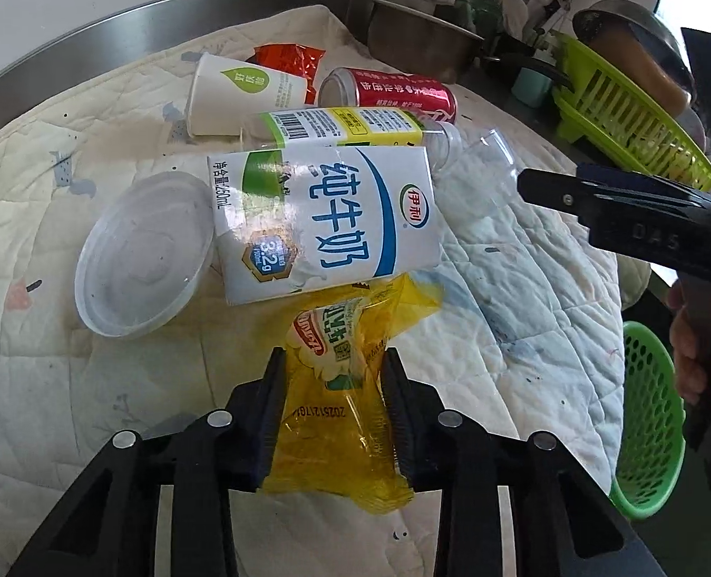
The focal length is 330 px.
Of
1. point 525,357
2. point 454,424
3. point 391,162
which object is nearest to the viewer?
point 454,424

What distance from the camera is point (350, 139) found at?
17.2 centimetres

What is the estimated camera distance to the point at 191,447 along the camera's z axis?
63 millimetres

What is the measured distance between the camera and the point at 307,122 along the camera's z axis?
0.17m

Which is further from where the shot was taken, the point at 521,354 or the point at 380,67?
the point at 380,67

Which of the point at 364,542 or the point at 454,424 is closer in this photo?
the point at 454,424

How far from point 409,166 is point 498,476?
13.7 centimetres

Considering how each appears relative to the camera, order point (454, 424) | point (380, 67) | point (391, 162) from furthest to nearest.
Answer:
point (380, 67)
point (391, 162)
point (454, 424)

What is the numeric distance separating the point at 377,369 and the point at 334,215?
0.07 m

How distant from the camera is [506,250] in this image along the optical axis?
22.5 cm

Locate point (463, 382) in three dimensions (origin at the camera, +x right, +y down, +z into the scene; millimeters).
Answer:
(58, 51, 164)

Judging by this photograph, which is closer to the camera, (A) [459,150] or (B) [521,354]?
(B) [521,354]

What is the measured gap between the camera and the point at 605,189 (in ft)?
0.33

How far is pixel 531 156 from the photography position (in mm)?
330

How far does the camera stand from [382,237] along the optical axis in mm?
148

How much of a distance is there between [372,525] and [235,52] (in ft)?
1.48

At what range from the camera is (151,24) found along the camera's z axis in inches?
7.12

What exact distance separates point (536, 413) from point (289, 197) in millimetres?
178

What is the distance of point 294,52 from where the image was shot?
276 millimetres

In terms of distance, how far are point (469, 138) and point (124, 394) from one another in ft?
1.22

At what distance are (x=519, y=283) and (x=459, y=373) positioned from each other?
0.292 ft

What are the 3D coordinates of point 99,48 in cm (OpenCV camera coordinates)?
(-21.3, -20.2, 15.0)

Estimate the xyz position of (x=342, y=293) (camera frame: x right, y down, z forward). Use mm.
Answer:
(-6, 2, 148)
